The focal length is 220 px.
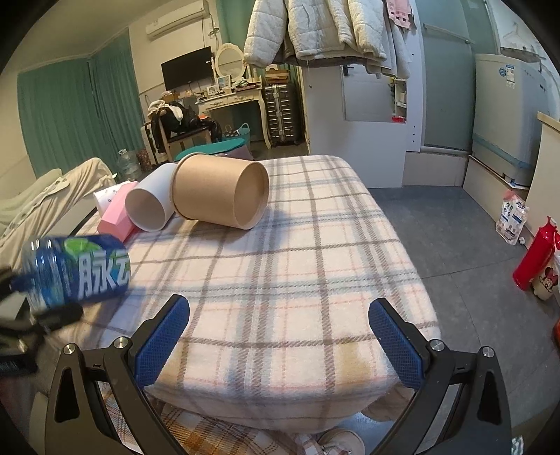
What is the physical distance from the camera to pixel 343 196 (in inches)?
10.47

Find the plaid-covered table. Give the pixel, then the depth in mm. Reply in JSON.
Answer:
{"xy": [298, 280], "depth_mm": 173}

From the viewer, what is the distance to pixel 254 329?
14.3 cm

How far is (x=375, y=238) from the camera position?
0.650 feet

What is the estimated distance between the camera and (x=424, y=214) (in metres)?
1.029

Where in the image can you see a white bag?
[513,217]

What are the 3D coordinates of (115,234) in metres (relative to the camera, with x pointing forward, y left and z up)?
(0.241, 0.232, 0.001)

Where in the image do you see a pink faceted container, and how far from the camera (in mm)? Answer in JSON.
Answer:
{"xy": [116, 217], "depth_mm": 237}

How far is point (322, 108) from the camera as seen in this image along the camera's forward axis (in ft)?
3.304

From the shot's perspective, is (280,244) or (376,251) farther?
(280,244)

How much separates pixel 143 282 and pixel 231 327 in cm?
11.9

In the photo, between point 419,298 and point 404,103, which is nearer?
point 419,298

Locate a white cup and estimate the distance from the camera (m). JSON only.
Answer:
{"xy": [151, 207], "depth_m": 0.249}

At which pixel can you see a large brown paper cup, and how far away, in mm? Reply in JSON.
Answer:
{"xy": [221, 191], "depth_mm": 198}

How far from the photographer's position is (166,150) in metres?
1.628

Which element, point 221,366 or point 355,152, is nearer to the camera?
point 221,366

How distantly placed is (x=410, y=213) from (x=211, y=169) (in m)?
1.160

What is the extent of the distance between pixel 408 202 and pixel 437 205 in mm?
204

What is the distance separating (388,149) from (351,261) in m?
1.237

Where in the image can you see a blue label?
(77,270)

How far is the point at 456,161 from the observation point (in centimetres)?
109.6

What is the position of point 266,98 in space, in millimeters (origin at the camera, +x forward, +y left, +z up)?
(1924, 136, 1426)

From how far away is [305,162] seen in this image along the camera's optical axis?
1.228 ft
